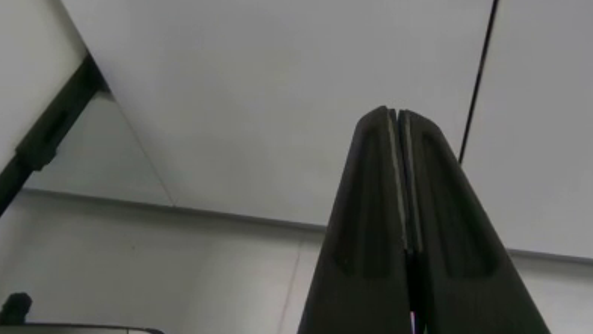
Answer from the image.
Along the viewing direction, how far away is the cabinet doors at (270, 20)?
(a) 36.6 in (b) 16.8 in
(b)
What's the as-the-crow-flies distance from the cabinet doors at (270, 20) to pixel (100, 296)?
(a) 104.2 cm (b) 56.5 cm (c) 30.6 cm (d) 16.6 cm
(b)
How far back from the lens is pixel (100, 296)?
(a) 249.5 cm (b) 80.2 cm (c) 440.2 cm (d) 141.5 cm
(b)
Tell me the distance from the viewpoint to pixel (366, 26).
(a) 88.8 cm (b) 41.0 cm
(b)
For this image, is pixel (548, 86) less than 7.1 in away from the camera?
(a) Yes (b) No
(b)
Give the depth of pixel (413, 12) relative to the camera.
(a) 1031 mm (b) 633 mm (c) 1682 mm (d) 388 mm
(d)
